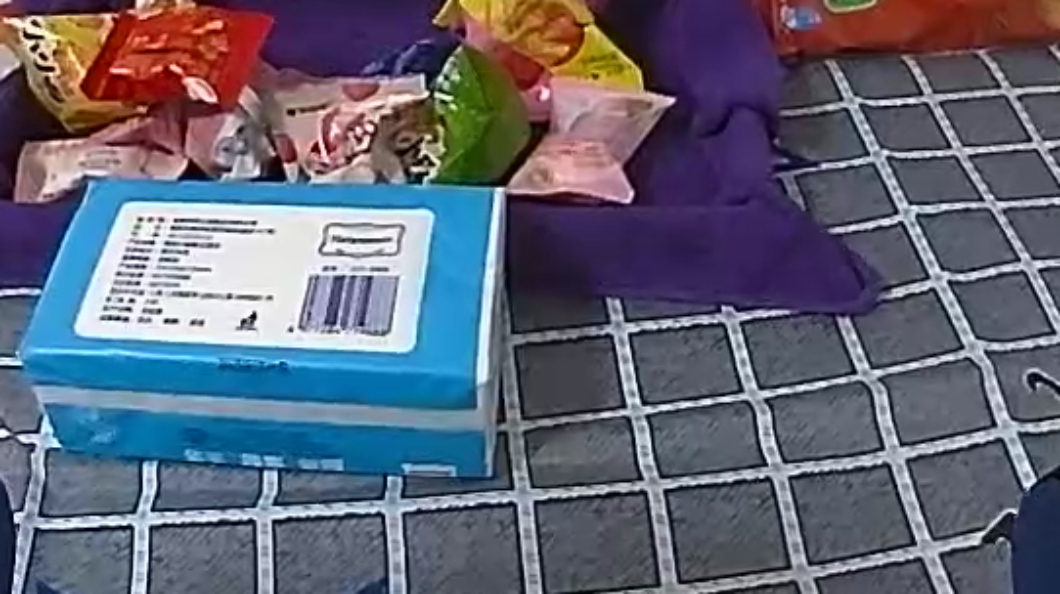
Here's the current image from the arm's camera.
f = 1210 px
Q: If an object at the centre and the blue box at <321, 327> were listed from right to left, would the blue box at <321, 327> be listed before or after the centre object?
A: after
Q: Which way must the camera pan, right or left, for the blue box at <321, 327> to leave the frame without ever passing the middle?
A: right
